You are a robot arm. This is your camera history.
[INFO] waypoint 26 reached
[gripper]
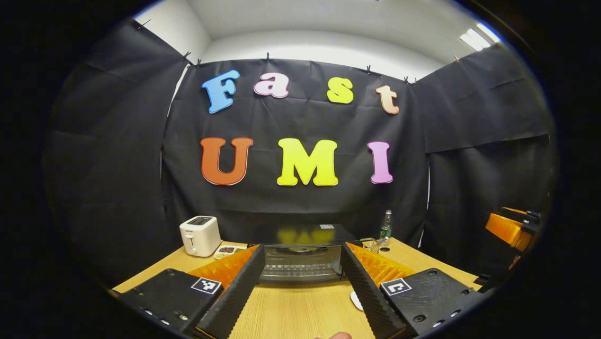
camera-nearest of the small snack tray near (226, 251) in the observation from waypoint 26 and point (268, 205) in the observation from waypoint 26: small snack tray near (226, 251) in the observation from waypoint 26
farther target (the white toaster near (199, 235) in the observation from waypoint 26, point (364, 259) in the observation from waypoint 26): white toaster near (199, 235) in the observation from waypoint 26
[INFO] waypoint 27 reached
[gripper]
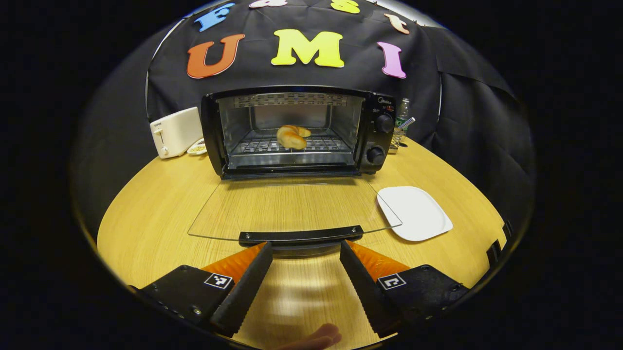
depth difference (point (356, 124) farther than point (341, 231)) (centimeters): 9.2
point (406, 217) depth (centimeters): 19.8
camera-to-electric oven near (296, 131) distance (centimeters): 30.0
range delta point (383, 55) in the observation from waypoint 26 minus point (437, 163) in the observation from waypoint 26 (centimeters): 20.8
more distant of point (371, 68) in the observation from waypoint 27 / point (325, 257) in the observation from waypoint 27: point (371, 68) in the observation from waypoint 27
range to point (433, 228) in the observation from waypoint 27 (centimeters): 17.1
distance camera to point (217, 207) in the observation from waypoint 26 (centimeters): 80.4
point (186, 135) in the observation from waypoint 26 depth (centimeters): 79.1
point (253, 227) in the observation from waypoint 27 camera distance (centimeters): 19.1
